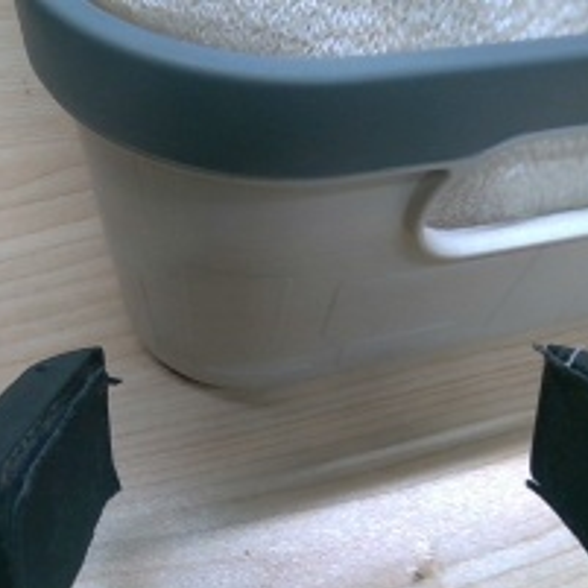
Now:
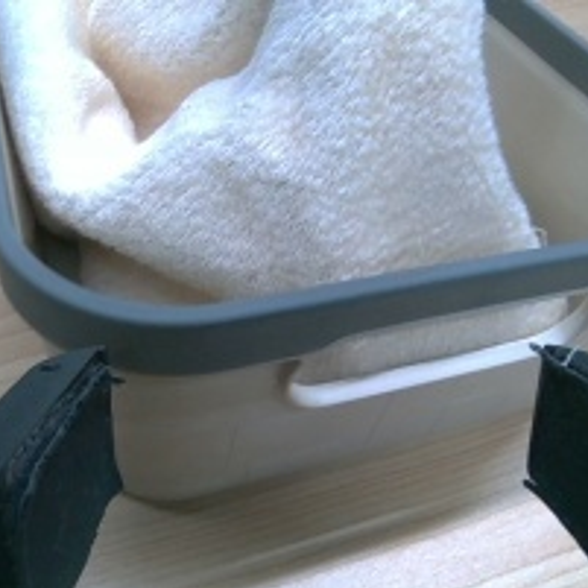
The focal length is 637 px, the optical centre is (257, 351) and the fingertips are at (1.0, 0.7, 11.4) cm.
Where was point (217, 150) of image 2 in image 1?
out of view
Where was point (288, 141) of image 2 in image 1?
out of view
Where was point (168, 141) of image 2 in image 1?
out of view
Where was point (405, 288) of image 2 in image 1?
out of view
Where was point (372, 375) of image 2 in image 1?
[521, 222]
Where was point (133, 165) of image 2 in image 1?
out of view
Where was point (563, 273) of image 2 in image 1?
out of view
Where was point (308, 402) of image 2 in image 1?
[439, 250]
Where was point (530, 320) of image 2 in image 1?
out of view
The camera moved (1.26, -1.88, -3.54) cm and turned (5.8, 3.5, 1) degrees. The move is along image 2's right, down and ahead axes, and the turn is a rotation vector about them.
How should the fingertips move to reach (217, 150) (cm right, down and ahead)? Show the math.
Same point in image 1: out of view, so can't triangulate
Depth ≈ 13.6 cm
Right of the camera = (x - centre x) * depth / focal length = (217 - 257) * 13.6 / 637 = -0.9 cm
Down from the camera = (y - centre y) * depth / focal length = (150 - 351) * 13.6 / 637 = -4.3 cm
From the fingertips = (right, down, depth) - fingertips = (-0.9, -4.3, 13.6) - (1.0, 0.7, 11.4) = (-1.9, -5.0, 2.2) cm
Would closing now pinch that exact spot? no
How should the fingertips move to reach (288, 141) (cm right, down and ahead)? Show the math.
Same point in image 1: out of view, so can't triangulate
Depth ≈ 13.2 cm
Right of the camera = (x - centre x) * depth / focal length = (288 - 257) * 13.2 / 637 = 0.6 cm
Down from the camera = (y - centre y) * depth / focal length = (141 - 351) * 13.2 / 637 = -4.4 cm
From the fingertips = (right, down, depth) - fingertips = (0.6, -4.4, 13.2) - (1.0, 0.7, 11.4) = (-0.4, -5.1, 1.8) cm
Would closing now pinch that exact spot? no
